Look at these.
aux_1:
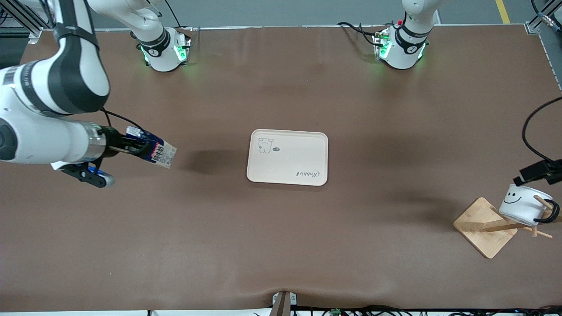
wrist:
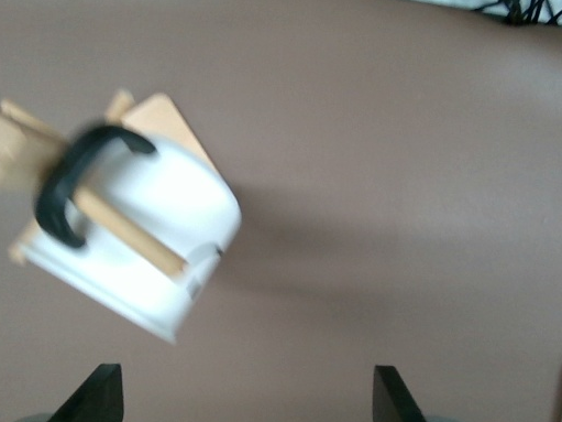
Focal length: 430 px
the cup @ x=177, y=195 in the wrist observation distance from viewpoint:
216 mm
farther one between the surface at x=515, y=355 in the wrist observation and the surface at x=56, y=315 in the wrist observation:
the surface at x=515, y=355 in the wrist observation
